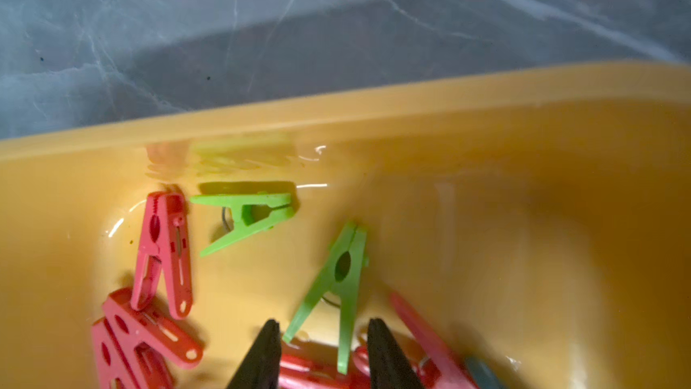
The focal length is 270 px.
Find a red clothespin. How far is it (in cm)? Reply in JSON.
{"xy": [163, 249], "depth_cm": 12.7}
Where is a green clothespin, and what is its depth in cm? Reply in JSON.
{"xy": [340, 281], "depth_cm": 11.5}
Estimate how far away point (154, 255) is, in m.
0.131
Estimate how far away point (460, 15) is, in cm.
11.0
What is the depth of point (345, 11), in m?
0.121
